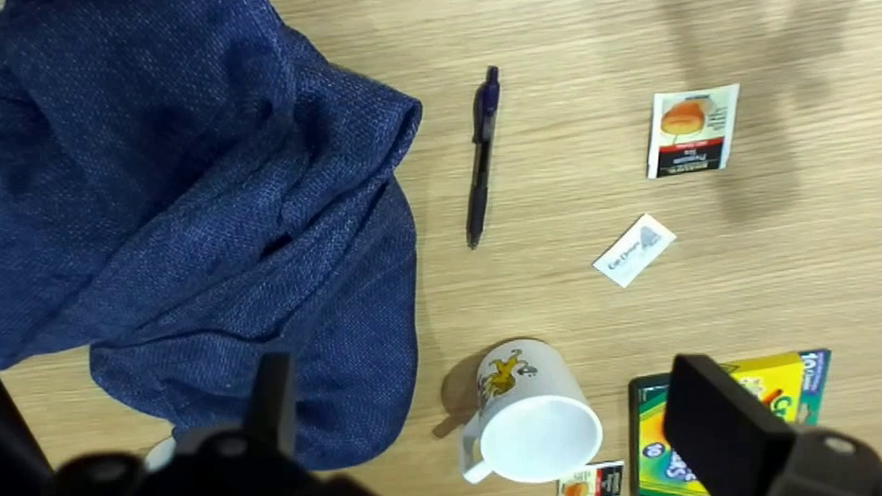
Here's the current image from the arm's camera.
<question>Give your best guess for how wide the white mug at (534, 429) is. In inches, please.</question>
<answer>4 in</answer>
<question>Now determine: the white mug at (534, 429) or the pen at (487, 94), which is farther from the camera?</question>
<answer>the white mug</answer>
